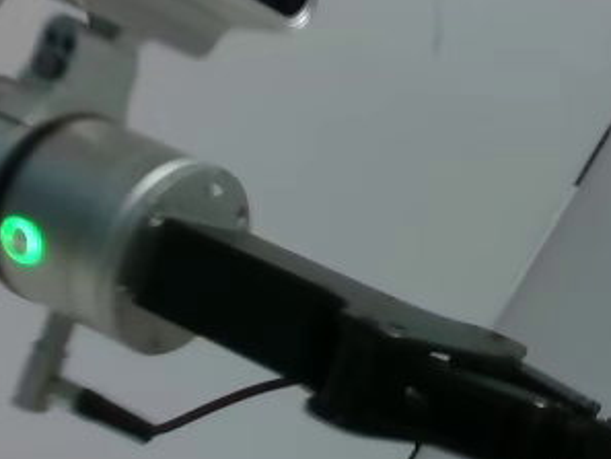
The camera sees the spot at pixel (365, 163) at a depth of 855mm.
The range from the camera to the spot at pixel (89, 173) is 315mm.
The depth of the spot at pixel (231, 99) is 802mm.
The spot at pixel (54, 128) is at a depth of 329mm.
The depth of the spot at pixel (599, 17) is 915mm.
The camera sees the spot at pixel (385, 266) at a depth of 879mm.
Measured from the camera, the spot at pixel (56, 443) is 798mm away.
